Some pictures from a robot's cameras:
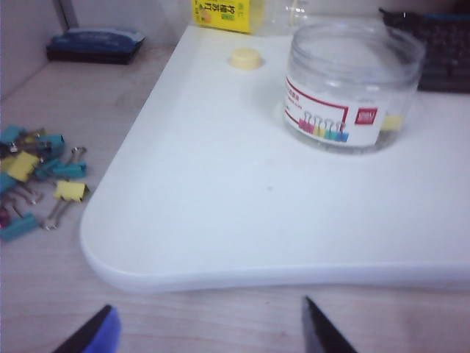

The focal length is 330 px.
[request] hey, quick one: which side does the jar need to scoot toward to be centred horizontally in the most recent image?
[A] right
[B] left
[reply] B
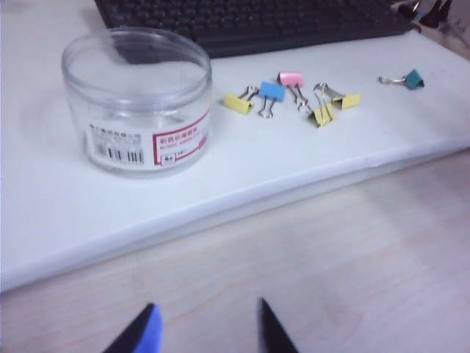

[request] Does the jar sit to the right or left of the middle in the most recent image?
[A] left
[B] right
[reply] A
